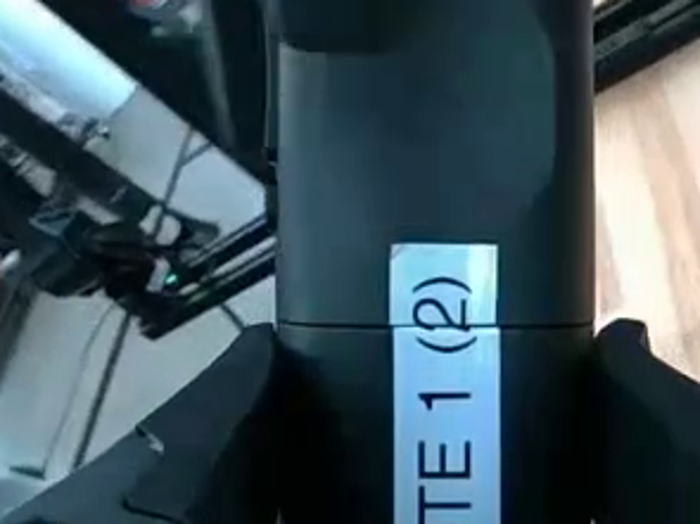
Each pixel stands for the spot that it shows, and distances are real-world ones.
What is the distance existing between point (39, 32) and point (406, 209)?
4.554 m

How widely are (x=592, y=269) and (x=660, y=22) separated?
49.6cm

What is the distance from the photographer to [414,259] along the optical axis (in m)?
0.090

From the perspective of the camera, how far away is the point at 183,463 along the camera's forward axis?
67 mm

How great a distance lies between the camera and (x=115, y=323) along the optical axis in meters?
3.037

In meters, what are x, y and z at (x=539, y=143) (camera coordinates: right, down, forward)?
(0.023, -0.014, 0.091)

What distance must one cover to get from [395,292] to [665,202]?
1.375ft

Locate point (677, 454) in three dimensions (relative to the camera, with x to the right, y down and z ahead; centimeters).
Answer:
(3.1, 1.8, 7.4)

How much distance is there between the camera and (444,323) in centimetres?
9.0

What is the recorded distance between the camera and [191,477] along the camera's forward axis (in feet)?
0.211

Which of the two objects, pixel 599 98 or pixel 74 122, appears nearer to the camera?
pixel 599 98

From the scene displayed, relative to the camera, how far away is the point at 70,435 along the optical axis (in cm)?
276.1

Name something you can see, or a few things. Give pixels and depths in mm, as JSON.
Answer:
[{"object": "white label", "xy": [440, 494], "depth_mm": 89}, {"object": "remote", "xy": [435, 162], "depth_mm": 90}]

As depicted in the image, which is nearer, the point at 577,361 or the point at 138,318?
the point at 577,361

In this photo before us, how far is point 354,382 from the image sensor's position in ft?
0.299

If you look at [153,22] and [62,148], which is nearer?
[153,22]

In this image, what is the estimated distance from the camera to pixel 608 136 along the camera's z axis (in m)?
0.529

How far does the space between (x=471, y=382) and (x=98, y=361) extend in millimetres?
3034
